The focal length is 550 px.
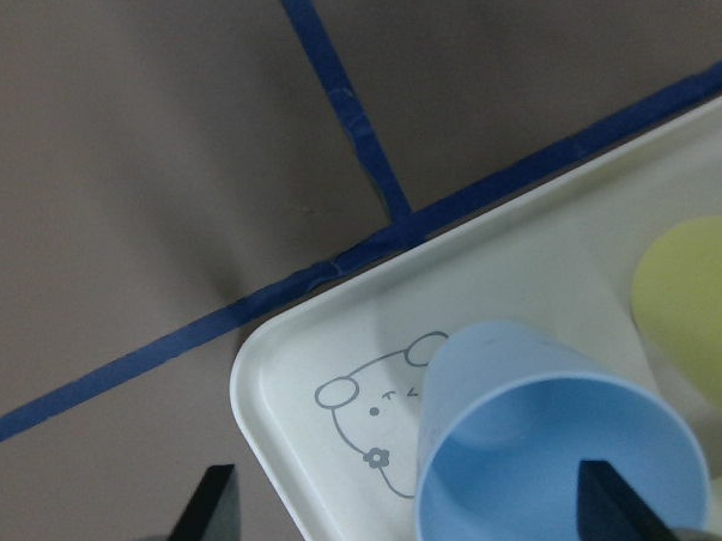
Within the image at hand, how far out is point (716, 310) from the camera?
162 mm

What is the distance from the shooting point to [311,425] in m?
0.220

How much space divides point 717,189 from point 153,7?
0.212m

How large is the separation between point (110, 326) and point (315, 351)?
0.080 metres

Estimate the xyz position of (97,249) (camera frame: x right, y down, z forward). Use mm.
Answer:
(-100, -8, 210)

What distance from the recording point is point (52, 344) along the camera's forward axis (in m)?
0.217

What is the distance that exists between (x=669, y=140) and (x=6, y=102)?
239 mm

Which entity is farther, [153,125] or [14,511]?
[14,511]

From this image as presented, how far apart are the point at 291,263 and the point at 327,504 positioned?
10.1 cm

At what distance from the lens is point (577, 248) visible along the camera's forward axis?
8.08 inches

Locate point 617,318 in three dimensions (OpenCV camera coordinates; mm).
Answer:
(98, 19, 211)

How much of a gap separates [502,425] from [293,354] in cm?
8.5

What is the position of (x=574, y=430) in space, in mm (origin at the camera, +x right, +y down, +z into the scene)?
(77, 58, 201)

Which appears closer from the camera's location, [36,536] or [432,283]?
[432,283]

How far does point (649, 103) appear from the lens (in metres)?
0.200

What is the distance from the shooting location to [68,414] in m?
0.223

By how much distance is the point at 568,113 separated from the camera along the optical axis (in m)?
0.200

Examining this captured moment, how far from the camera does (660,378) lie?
0.215 m

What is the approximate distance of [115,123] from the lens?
0.659 ft

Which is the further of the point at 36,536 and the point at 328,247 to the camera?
the point at 36,536

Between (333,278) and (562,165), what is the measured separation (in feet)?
0.311
